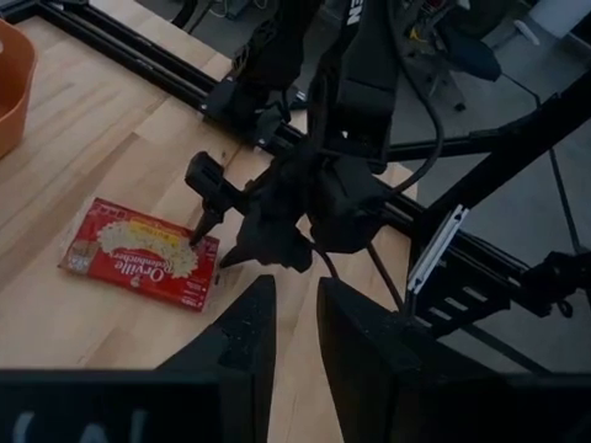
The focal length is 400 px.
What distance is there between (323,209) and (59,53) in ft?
1.669

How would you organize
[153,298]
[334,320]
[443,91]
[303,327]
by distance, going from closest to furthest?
[334,320]
[153,298]
[303,327]
[443,91]

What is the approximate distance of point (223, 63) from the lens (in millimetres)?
763

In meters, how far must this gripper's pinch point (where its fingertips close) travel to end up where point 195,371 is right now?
0.056

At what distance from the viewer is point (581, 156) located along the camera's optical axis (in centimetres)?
406.0

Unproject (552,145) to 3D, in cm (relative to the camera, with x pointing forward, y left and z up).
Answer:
(52.3, -32.0, 9.5)

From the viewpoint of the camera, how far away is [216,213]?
44.4 centimetres

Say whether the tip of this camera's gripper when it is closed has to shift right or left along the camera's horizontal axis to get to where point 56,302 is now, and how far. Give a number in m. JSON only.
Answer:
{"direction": "left", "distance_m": 0.246}

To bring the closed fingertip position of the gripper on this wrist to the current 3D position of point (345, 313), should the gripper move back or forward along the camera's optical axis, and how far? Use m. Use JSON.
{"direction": "back", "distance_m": 0.029}

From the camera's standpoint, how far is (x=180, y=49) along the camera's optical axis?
2.373 ft

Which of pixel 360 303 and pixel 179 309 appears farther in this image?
pixel 179 309

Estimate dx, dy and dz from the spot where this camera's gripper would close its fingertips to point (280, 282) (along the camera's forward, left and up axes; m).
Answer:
(0.428, 0.023, -0.062)

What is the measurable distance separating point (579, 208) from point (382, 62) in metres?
3.657

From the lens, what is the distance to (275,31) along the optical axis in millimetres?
530

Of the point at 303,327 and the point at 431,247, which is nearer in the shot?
the point at 303,327

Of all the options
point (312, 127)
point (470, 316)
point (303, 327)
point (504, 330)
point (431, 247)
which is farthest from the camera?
point (504, 330)

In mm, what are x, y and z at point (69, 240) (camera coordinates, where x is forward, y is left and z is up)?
(429, 255, -22)

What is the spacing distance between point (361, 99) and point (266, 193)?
0.132 metres

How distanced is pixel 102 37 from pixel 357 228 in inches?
21.54

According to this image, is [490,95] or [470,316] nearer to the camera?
[470,316]

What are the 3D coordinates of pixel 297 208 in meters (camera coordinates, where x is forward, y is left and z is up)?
(0.423, -0.001, 0.013)

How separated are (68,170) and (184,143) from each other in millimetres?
176

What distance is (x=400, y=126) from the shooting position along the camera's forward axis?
2.920 meters

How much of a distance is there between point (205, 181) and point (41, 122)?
0.879 ft

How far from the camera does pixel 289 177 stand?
16.07 inches

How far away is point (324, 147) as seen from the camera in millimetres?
372

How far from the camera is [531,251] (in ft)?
8.837
